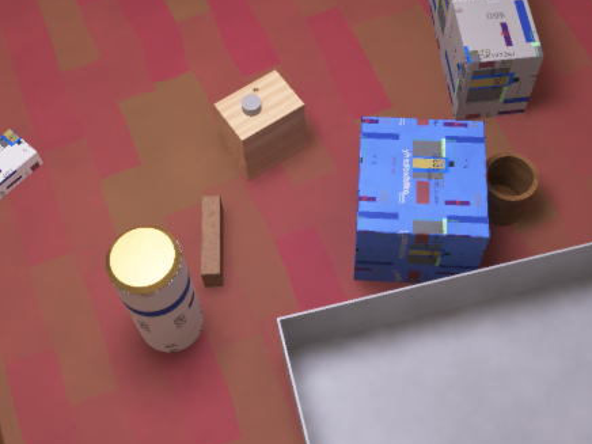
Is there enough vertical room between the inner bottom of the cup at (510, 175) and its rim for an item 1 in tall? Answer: Yes
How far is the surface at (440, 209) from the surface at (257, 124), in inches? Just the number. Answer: 7
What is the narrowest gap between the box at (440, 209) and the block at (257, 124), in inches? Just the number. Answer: 2
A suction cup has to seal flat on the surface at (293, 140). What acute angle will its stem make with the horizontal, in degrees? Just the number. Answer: 0
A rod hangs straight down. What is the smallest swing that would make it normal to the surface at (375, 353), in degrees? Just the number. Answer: 0
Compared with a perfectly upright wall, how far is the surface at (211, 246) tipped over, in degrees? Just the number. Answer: 90
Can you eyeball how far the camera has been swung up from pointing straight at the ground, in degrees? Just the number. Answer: 27
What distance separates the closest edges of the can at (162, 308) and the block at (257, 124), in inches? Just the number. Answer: 5
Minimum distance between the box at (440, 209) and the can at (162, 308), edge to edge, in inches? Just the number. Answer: 5
